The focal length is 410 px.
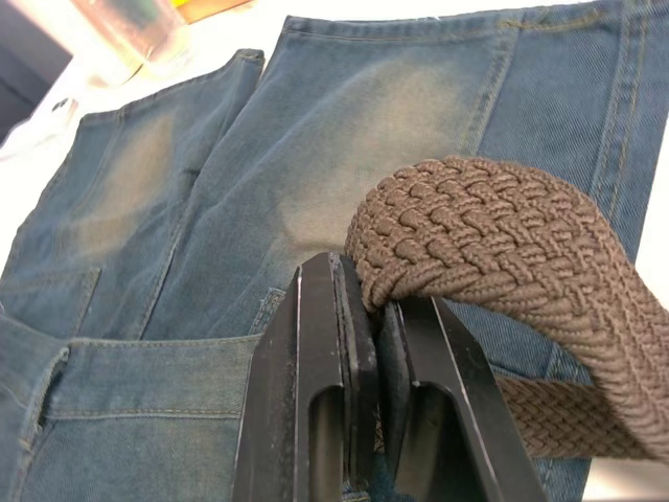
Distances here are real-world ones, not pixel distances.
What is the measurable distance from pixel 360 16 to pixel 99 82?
1.571ft

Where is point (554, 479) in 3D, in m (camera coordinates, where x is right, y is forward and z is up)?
(0.073, 0.133, -0.077)

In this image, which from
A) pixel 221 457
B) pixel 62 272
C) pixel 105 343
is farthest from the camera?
pixel 62 272

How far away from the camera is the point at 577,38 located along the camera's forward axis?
224 mm

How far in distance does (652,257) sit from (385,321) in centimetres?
15.1

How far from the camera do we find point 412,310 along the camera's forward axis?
2.65 inches

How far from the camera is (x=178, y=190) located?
357 mm

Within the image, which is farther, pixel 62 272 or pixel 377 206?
pixel 62 272

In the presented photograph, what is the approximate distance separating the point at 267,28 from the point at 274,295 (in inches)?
12.55

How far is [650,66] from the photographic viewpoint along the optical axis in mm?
193

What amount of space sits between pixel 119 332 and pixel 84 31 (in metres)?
0.393

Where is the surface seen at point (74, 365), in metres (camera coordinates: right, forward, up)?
(-0.176, 0.274, -0.080)

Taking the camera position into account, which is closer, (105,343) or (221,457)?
(221,457)

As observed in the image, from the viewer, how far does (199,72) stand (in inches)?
17.92

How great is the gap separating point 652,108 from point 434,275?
0.186m

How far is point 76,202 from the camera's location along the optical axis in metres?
0.452

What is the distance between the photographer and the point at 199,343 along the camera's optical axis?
24.5cm

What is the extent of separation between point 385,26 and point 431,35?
0.141 ft

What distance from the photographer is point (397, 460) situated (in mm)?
65

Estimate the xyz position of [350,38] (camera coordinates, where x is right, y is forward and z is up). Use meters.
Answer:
(0.014, 0.328, 0.169)

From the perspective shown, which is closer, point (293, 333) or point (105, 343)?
point (293, 333)

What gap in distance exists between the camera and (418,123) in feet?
0.844

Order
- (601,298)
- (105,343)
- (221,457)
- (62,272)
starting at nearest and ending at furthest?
(601,298)
(221,457)
(105,343)
(62,272)
